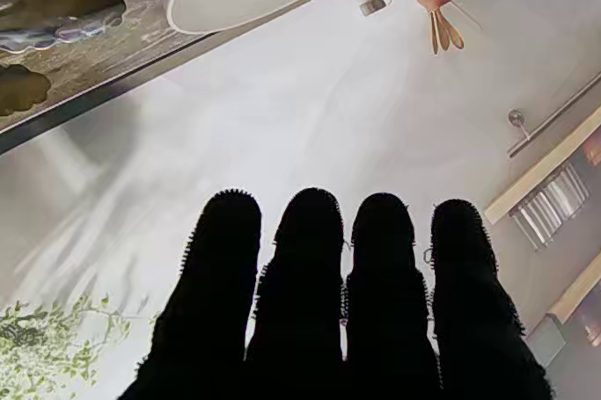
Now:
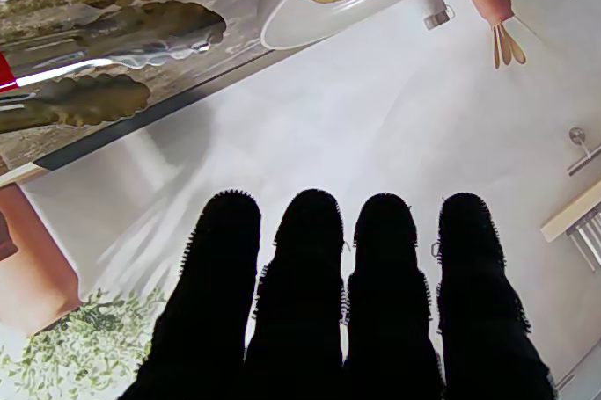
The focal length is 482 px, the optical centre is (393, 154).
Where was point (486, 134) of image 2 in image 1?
[427, 120]
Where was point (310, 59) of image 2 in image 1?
[241, 48]
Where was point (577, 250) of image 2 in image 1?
[520, 230]
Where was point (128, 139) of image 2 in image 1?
[43, 139]
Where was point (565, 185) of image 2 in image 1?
[506, 166]
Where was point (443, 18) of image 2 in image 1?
[380, 4]
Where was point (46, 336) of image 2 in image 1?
out of view
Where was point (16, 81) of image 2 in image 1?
out of view
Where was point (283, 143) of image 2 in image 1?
[216, 137]
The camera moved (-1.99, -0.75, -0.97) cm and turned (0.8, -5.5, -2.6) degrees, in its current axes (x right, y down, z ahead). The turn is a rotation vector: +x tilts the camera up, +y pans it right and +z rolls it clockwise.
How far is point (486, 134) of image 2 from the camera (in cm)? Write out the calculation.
Same point in image 1: (427, 120)
Lens distortion: small
Without the rotation = (427, 120) rotated by (-0.8, 5.5, 2.6) degrees = (475, 129)
Parallax in x = 475 - 486 = -11 px
Pixels from centre = 475 - 393 = 82 px
Depth = (focal length * move right - pixels from centre * move ahead) / parallax = (482 * (-1.99) - 82 * (-0.97)) / (-11) = (-959.18 - (-79.54)) / (-11) = -879.64 / (-11) = 80.0 cm
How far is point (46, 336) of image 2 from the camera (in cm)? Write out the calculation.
Same point in image 1: out of view, so can't triangulate
Estimated depth: about 54.0 cm
